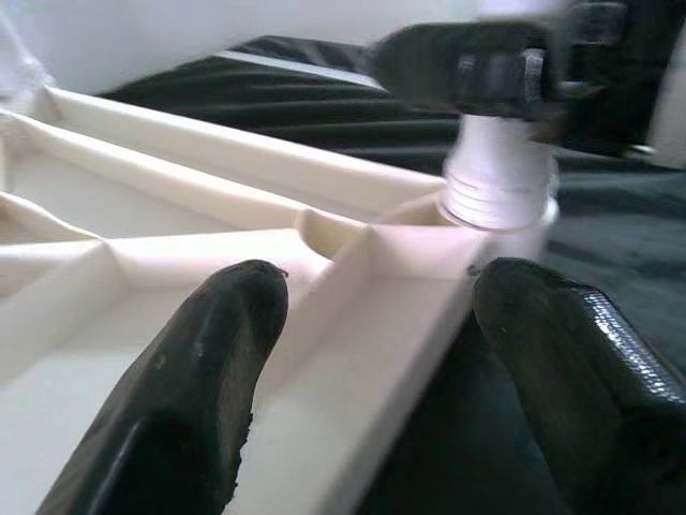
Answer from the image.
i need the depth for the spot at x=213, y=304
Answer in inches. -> I'd estimate 2.9 in.
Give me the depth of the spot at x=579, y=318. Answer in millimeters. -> 66 mm or so.
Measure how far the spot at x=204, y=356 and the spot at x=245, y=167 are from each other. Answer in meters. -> Around 0.251 m.
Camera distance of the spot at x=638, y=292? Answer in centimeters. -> About 20.4 cm from the camera.
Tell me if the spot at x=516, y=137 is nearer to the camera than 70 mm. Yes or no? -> No.
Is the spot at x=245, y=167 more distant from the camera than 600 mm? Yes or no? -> No.
